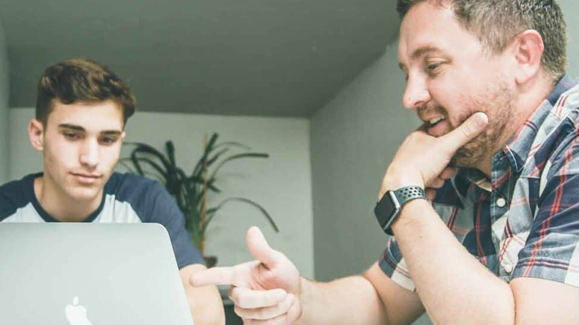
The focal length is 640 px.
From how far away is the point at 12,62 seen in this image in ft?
11.0

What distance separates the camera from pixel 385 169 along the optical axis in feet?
11.0

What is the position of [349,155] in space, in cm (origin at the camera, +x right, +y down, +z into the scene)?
(35, -4, 378)

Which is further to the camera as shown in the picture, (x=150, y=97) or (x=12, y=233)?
(x=150, y=97)

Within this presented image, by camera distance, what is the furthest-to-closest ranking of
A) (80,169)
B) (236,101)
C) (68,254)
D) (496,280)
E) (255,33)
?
1. (236,101)
2. (255,33)
3. (80,169)
4. (496,280)
5. (68,254)

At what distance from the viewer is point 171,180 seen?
12.7 feet

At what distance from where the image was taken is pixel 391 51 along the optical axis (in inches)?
129

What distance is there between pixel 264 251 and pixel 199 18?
7.89 feet

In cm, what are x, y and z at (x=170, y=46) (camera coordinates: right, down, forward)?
(-63, -61, 337)

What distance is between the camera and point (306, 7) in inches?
124

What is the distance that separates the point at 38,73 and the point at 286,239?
1.91 metres

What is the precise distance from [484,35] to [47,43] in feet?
8.38

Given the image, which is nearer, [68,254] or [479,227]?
[68,254]

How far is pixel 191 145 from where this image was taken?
4182mm

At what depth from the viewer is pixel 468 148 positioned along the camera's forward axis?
1275 mm

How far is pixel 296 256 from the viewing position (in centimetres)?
439

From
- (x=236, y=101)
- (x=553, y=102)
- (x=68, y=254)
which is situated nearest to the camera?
(x=68, y=254)

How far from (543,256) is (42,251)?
67 cm

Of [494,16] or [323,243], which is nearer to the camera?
[494,16]

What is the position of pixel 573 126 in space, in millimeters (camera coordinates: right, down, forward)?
(445, -56, 1036)

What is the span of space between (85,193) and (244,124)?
2.49 meters

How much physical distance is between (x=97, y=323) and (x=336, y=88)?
10.7ft

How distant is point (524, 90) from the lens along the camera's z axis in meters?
1.25
